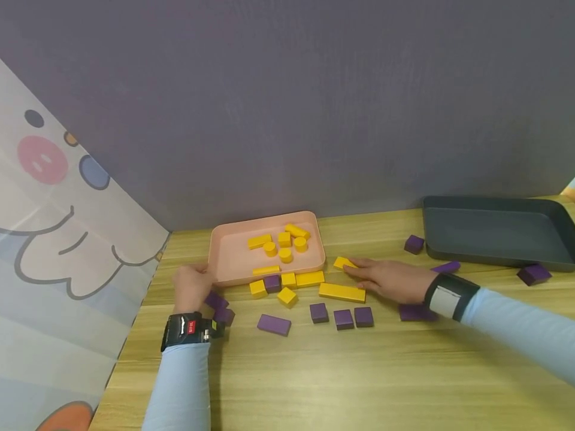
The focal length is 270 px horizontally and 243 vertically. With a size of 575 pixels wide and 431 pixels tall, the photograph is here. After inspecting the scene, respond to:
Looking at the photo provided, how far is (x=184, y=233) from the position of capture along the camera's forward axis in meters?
0.748

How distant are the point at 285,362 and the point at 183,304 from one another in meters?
0.212

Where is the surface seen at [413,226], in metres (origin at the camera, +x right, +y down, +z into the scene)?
(0.298, 0.029, 0.641)

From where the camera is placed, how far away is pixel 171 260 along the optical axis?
69.2cm

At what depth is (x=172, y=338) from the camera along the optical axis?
0.429m

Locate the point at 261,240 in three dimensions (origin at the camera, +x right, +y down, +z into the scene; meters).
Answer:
(-0.062, 0.067, 0.655)

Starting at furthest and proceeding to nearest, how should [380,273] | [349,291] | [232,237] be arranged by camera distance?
[232,237] → [349,291] → [380,273]

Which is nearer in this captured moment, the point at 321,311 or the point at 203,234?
the point at 321,311

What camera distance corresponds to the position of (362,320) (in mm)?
497

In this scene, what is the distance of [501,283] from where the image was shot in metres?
0.515

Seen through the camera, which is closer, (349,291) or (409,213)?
(349,291)

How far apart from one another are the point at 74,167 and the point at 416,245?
0.694 metres

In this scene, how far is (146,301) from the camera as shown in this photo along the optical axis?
616 millimetres

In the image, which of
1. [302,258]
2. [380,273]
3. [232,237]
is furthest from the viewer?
[232,237]

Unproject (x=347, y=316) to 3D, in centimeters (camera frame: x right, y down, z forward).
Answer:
(11.0, 20.7, 49.8)

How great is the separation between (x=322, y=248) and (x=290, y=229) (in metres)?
0.096

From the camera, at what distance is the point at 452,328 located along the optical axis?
47.3 centimetres

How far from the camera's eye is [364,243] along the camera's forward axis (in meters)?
0.612

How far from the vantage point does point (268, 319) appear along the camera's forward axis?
52.2cm

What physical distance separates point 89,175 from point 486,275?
0.793 m

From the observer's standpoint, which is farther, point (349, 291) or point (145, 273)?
point (145, 273)

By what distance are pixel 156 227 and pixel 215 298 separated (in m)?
0.288

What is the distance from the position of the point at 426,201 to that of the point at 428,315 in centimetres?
29.5
